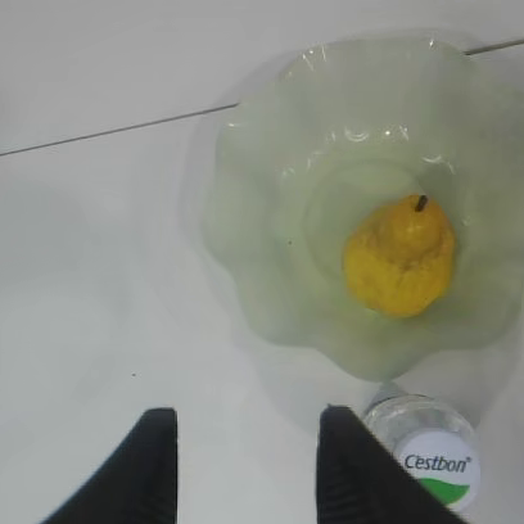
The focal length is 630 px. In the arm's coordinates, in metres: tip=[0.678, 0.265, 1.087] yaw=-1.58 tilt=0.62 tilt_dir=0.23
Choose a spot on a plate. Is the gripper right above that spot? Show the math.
Plate: pixel (260, 257)
Spot straight below the gripper: (317, 442)
Gap right in the picture: about -0.034 m
Gap up in the picture: about 0.120 m
Picture right, in the arm's axes = (cos(yaw), sin(yaw)) = (cos(-1.58), sin(-1.58)) = (-0.009, -1.000)
Picture up, in the arm's axes = (-sin(yaw), cos(yaw)) = (1.000, -0.009)
Move = gap right * picture right + gap up * picture up = -0.034 * (-0.009, -1.000) + 0.120 * (1.000, -0.009) = (0.120, 0.033) m
New position = tip + move = (0.678, 0.265) + (0.120, 0.033) = (0.798, 0.298) m
Length of the move = sqrt(0.120^2 + 0.033^2) = 0.124 m
Lined up (within 0.02 m)? 0.124 >= 0.02, so no
